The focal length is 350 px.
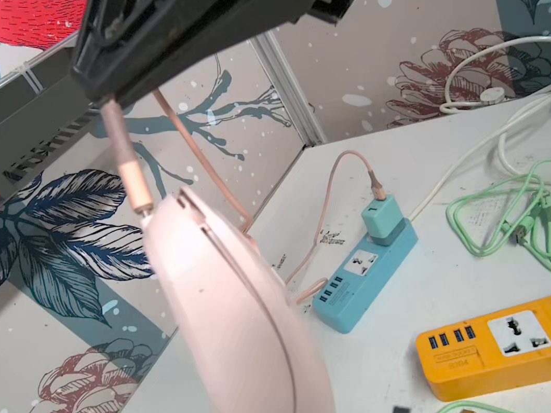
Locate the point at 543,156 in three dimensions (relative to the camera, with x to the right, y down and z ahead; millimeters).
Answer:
(331, -56, 460)

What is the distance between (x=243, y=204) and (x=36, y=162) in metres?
0.452

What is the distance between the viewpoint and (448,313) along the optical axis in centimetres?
36.5

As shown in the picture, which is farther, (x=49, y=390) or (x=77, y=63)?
(x=49, y=390)

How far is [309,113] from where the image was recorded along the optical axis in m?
0.889

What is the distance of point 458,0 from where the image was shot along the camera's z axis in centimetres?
59.9

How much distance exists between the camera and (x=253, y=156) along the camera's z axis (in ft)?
2.669

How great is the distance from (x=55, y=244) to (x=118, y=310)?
14.2 cm

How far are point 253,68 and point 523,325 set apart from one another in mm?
701

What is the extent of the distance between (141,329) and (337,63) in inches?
24.90

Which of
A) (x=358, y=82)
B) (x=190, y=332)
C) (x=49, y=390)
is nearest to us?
(x=190, y=332)

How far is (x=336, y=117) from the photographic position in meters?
0.870

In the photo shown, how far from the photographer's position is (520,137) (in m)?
0.508

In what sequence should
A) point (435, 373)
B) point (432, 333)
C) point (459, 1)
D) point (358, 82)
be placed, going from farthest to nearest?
point (358, 82), point (459, 1), point (432, 333), point (435, 373)

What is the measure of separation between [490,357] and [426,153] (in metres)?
0.374

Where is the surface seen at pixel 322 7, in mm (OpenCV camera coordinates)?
(19, -76, 152)

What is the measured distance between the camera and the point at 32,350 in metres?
0.481

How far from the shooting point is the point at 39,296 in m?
0.496

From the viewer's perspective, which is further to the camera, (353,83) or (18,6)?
(353,83)

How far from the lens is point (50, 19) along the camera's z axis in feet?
1.774

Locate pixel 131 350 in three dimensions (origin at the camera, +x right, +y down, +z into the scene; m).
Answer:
(-0.251, 0.235, 0.578)

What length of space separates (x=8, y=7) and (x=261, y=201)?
0.537 metres

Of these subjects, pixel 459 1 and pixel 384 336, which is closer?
pixel 384 336
